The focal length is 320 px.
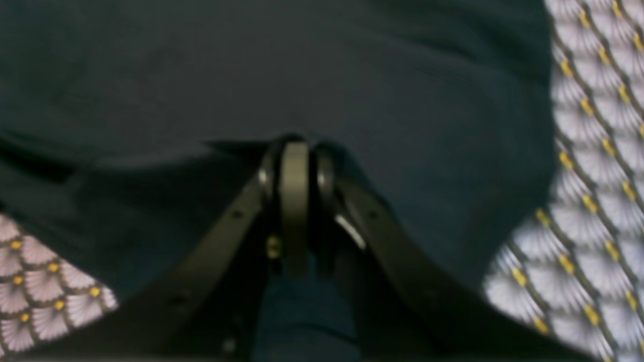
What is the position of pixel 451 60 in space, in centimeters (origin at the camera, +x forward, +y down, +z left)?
(22.9, -8.4, -9.0)

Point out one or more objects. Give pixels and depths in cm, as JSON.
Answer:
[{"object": "T-shirt", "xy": [226, 65], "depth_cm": 24.8}]

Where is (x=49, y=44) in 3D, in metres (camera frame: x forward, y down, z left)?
(0.264, -0.117, 0.233)

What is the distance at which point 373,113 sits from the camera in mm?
230

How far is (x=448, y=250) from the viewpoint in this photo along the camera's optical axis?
0.684ft

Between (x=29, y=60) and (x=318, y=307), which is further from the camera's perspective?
(x=29, y=60)

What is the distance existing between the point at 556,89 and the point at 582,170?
0.056m

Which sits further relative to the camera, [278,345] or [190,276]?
[278,345]

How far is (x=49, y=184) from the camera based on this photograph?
0.772ft

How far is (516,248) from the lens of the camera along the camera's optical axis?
0.680 ft

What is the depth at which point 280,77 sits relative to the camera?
0.243m

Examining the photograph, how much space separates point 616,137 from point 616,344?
127mm

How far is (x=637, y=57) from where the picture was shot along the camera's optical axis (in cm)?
22.3

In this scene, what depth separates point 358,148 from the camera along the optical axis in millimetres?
226

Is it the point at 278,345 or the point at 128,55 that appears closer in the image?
the point at 278,345

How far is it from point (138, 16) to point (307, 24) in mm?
143

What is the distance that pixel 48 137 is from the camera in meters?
0.244

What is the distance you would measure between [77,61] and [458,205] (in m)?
0.316
